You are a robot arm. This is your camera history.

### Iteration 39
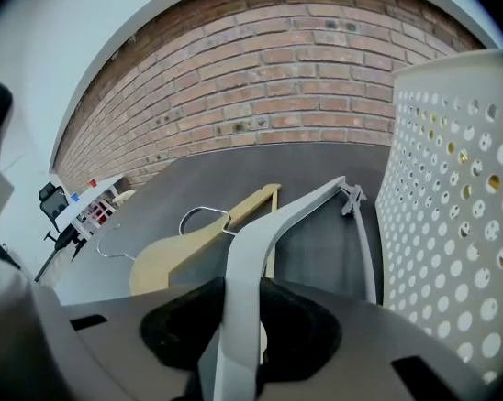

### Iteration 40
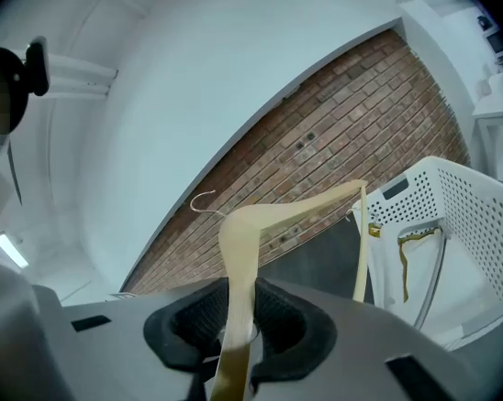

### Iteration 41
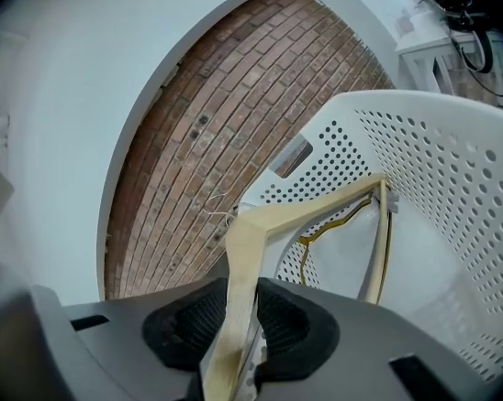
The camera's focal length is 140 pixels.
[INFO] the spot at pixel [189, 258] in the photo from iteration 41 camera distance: 0.75 m.
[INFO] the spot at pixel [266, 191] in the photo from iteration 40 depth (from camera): 0.76 m.
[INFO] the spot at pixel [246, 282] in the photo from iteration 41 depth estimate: 0.11 m.
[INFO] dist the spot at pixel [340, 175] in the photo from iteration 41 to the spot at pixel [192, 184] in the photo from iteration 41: 0.58 m.
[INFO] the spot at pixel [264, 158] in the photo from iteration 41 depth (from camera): 0.62 m.
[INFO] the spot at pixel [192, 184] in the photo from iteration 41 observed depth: 0.61 m.
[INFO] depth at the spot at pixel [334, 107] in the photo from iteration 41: 0.18 m.
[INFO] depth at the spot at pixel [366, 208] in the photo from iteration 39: 0.21 m.
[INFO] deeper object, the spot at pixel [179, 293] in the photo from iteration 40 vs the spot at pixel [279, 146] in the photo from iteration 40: The spot at pixel [279, 146] in the photo from iteration 40.
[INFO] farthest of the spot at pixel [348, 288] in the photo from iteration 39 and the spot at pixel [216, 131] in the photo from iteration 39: The spot at pixel [216, 131] in the photo from iteration 39.
